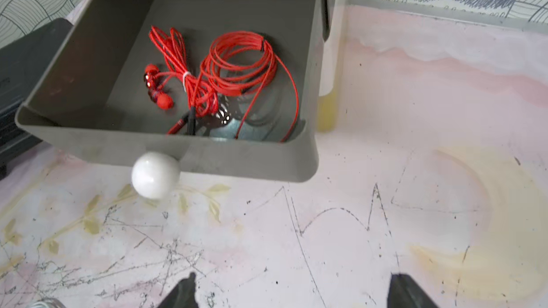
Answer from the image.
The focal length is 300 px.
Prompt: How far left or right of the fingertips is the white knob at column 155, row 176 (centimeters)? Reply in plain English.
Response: For the fingers to line up with the white knob at column 155, row 176, the hand should shift 8.6 cm to the left.

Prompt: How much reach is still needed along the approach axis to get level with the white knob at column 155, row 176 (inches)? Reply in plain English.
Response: In the gripper's forward direction, the gap from the tips to the white knob at column 155, row 176 measures 3.5 in.

